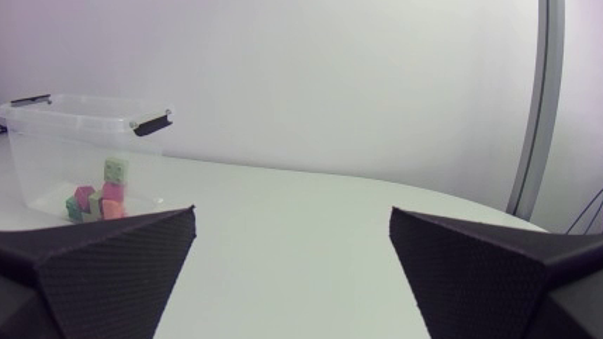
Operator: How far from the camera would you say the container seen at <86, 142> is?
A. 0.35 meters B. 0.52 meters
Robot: A. 0.35 meters
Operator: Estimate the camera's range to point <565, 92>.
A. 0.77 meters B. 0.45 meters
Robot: A. 0.77 meters
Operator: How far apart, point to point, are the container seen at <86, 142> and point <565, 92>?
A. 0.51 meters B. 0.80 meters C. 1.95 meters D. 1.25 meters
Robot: D. 1.25 meters
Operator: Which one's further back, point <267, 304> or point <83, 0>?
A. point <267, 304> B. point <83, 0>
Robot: B. point <83, 0>
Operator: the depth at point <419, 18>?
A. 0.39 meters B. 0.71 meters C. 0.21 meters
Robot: B. 0.71 meters
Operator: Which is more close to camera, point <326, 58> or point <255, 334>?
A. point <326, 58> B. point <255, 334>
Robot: B. point <255, 334>
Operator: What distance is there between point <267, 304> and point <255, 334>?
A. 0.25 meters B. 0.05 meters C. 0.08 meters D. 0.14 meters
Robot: B. 0.05 meters
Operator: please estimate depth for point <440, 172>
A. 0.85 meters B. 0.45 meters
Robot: A. 0.85 meters
